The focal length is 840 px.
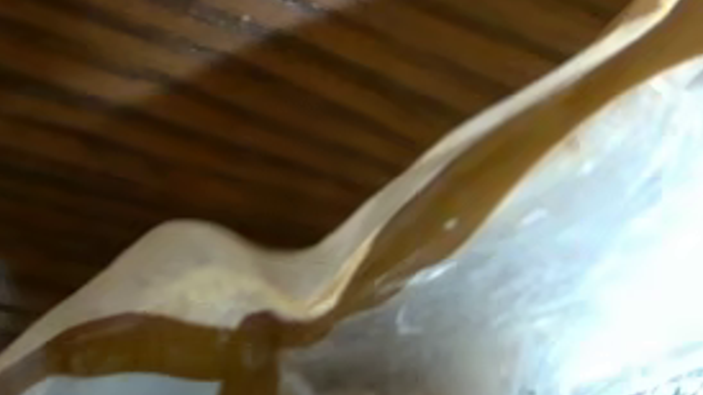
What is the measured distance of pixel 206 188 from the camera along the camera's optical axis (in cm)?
8.2

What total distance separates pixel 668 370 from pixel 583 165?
3.3 cm

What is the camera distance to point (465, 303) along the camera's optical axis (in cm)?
8.5

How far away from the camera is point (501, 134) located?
82 mm

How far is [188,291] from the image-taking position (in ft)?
0.258

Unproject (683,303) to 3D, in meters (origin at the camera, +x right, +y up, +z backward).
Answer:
(0.036, -0.012, -0.097)

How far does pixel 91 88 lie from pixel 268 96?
1.6 cm

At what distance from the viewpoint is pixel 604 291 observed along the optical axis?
0.091 m

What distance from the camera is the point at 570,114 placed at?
0.269 feet

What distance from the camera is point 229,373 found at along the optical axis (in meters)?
0.078

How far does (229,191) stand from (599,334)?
4.3 cm

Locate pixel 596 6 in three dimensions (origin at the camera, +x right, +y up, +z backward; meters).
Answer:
(0.023, 0.018, -0.082)

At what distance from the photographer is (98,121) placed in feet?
0.248

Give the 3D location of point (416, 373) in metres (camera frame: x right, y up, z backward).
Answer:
(0.006, -0.018, -0.085)

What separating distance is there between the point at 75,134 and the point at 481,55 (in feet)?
0.128

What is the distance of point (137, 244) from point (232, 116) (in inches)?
0.64

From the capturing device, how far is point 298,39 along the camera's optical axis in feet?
0.252

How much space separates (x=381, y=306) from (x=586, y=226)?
0.073 ft
